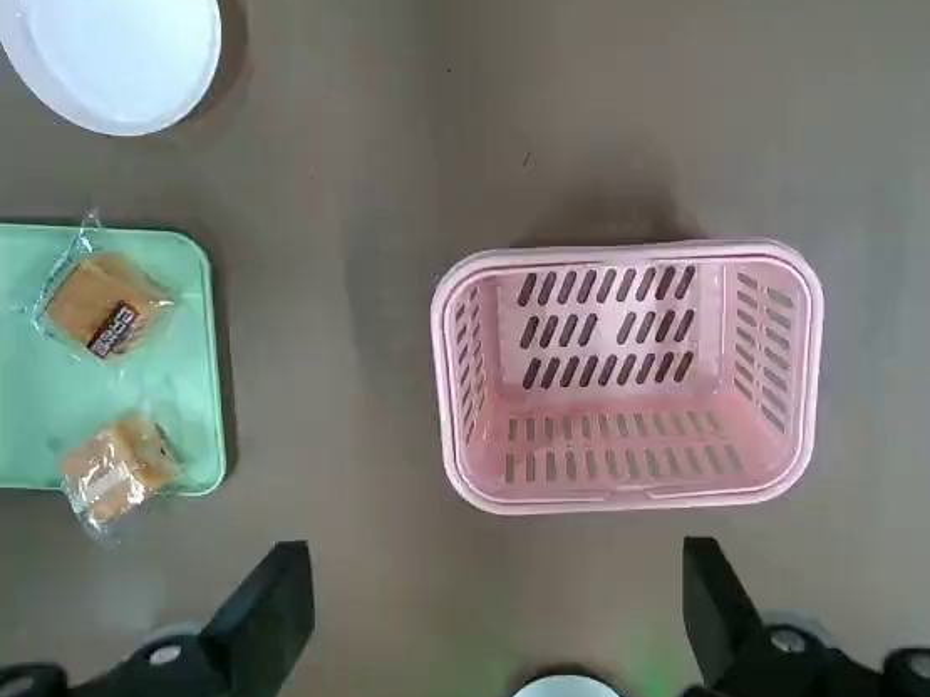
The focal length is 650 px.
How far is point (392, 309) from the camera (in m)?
0.607
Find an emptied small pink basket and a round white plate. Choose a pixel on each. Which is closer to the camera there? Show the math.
Emptied small pink basket: pixel (627, 376), depth ≈ 62.2 cm
Round white plate: pixel (109, 10), depth ≈ 54.0 cm
Depths: 54.0 < 62.2
Closer to the camera: round white plate
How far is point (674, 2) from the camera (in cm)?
53.7
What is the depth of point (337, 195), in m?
0.581
